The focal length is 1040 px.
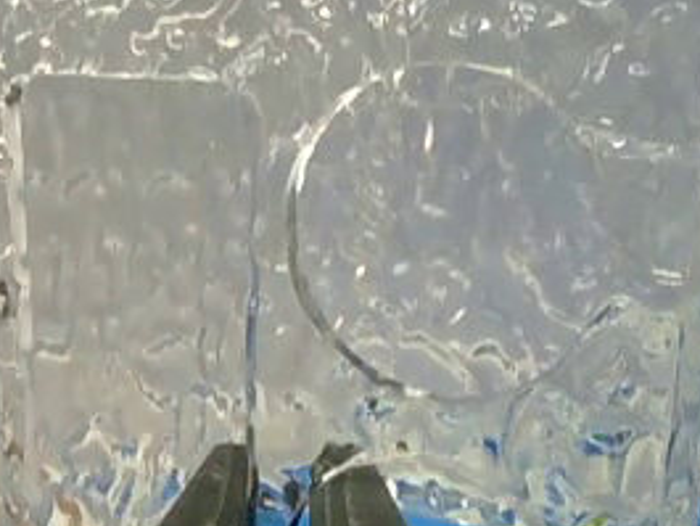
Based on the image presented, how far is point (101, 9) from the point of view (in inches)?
5.55

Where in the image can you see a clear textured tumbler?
(360, 278)

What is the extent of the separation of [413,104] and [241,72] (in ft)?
0.076

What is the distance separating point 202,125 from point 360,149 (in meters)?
0.022

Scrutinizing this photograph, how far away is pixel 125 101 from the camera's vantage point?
0.467 feet

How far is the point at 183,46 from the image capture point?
14.0cm

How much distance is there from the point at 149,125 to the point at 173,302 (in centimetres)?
2.5

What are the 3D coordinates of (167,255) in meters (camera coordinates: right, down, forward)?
(-0.026, -0.001, 0.146)

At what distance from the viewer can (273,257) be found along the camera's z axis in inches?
5.68

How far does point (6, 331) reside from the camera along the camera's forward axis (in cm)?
15.0

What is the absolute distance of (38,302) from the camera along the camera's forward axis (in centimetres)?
14.9

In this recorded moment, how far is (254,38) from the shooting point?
0.139 metres

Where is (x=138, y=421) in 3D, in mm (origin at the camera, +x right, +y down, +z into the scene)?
(-31, 24, 153)

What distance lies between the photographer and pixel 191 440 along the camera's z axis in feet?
0.502
